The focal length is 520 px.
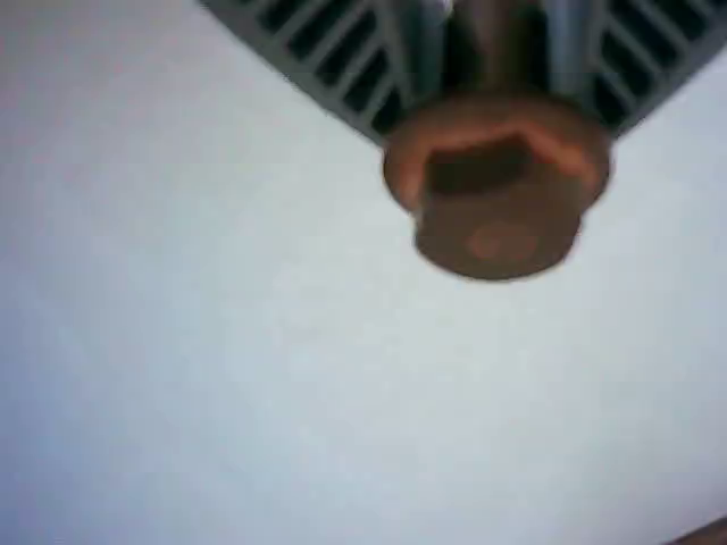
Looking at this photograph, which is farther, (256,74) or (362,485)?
(362,485)

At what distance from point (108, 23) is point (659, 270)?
25.6 cm

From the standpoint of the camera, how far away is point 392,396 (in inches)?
10.21

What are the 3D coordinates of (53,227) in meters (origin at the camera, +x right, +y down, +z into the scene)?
(-0.124, -0.016, 0.217)

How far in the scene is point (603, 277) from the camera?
243 millimetres

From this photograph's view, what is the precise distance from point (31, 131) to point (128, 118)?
0.038m

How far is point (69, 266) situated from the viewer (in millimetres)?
224

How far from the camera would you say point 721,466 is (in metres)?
0.290

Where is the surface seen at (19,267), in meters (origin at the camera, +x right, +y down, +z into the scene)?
(-0.142, 0.001, 0.222)

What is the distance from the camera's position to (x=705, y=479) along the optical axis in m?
0.293

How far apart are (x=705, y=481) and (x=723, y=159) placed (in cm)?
19.0

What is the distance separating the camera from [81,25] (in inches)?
7.50

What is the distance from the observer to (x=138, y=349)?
240 mm

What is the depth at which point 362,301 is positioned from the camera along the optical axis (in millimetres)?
240
